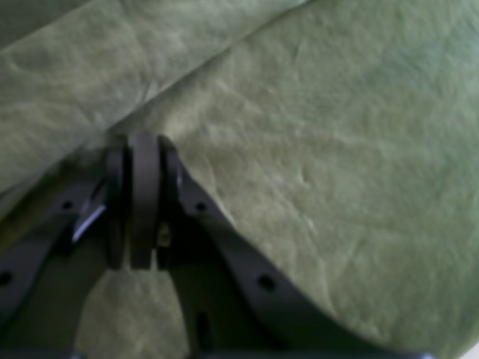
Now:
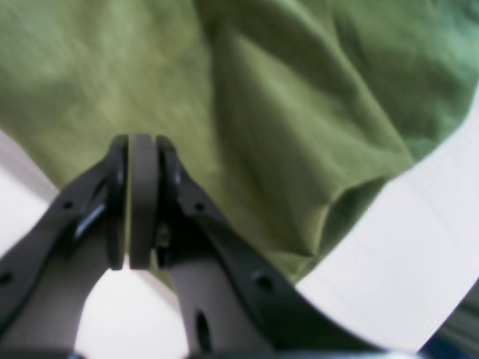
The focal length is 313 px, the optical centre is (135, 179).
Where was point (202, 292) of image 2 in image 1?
on the gripper
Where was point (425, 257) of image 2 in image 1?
out of view
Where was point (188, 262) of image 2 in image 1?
on the gripper
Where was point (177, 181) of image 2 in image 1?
on the gripper
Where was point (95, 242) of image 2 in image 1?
on the gripper
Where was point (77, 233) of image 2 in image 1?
on the gripper
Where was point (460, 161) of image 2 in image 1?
out of view
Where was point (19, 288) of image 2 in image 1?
on the gripper
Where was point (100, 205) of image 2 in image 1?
on the gripper
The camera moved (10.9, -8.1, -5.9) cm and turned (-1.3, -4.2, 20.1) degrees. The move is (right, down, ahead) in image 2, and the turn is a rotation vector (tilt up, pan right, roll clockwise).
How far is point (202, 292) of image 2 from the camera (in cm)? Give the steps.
In image 1: it moves with the camera, so can't triangulate
Estimated depth ≈ 7.8 cm
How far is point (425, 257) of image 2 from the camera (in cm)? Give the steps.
In image 1: out of view, so can't triangulate
Estimated depth ≈ 16.2 cm
